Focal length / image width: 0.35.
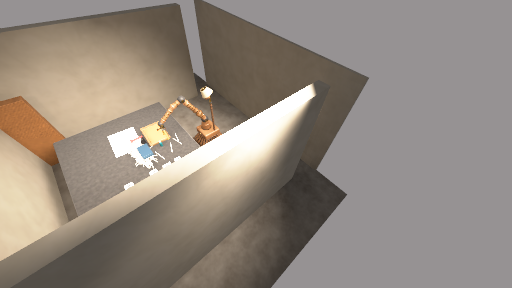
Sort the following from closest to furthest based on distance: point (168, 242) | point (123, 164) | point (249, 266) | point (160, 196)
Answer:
1. point (160, 196)
2. point (168, 242)
3. point (249, 266)
4. point (123, 164)

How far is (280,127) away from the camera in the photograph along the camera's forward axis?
207.0 cm

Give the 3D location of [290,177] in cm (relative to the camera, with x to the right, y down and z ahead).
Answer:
(72.4, 70.3, 396.3)

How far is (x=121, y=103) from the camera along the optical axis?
4405 mm

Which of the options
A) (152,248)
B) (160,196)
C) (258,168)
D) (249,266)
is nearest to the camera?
(160,196)

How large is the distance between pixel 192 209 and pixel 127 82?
387.4 centimetres

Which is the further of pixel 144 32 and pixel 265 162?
pixel 144 32

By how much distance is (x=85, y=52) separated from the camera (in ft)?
11.329

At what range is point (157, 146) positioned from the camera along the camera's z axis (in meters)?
3.549

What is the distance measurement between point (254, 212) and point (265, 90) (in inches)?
101.35

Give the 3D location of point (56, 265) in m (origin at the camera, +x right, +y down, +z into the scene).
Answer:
(-1.138, 0.693, 1.078)

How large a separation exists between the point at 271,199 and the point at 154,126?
2788 millimetres

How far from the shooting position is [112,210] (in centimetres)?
123.4

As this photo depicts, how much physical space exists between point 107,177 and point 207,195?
7.566 feet

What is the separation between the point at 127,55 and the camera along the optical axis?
3923mm

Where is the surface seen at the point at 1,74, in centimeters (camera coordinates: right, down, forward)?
(-396.4, -108.3, 294.2)

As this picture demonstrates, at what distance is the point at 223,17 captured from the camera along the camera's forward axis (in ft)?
13.238

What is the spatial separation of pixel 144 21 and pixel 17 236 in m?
3.892

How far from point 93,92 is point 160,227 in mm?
3861

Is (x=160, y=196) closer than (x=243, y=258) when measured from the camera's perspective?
Yes

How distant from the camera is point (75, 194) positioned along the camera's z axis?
2.868m

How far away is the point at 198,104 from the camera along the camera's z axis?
217.02 inches

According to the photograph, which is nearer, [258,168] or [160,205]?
[160,205]
